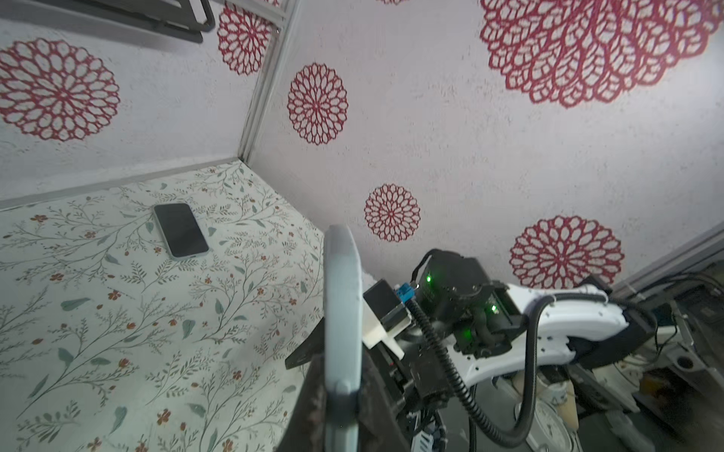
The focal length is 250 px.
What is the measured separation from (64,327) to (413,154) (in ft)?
2.447

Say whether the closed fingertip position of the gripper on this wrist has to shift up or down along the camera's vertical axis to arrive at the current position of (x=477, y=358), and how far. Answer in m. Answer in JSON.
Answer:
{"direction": "down", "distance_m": 0.108}

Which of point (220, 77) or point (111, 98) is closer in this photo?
point (111, 98)

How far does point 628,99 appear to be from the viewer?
481 mm

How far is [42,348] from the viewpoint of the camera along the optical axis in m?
0.336

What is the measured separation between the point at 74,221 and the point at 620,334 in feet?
2.973

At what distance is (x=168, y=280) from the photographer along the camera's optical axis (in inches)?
18.87

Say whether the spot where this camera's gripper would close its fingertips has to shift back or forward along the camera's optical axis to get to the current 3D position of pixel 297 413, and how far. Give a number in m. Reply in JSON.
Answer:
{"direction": "back", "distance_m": 0.029}

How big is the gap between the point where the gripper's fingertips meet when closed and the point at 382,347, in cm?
18.4

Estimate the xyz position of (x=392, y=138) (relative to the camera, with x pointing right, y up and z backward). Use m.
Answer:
(0.142, 0.222, -0.697)

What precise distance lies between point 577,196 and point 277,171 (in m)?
0.837

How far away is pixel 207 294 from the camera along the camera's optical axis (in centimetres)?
49.6

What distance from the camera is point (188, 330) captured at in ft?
1.436

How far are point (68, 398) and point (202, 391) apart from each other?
0.153 meters

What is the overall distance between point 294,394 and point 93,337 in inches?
12.44

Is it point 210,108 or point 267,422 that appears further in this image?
point 210,108

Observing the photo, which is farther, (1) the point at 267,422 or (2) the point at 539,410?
(2) the point at 539,410

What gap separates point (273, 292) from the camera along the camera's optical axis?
57.2cm

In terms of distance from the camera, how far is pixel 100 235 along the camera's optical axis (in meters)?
0.475

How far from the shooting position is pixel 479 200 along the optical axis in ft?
2.132

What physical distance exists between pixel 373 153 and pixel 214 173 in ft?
1.542

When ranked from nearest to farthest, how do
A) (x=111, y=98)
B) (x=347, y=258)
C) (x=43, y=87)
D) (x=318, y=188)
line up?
(x=347, y=258), (x=43, y=87), (x=111, y=98), (x=318, y=188)

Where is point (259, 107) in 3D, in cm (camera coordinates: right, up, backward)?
(-26.4, 35.5, -82.7)

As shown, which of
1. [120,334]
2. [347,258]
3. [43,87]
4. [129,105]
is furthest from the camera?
[129,105]

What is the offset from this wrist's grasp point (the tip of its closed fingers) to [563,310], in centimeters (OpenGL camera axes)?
(30.2, -5.9, -24.6)

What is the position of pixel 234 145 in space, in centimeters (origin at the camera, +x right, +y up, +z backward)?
(-36.9, 25.5, -88.4)

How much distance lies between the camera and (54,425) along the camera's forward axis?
11.77 inches
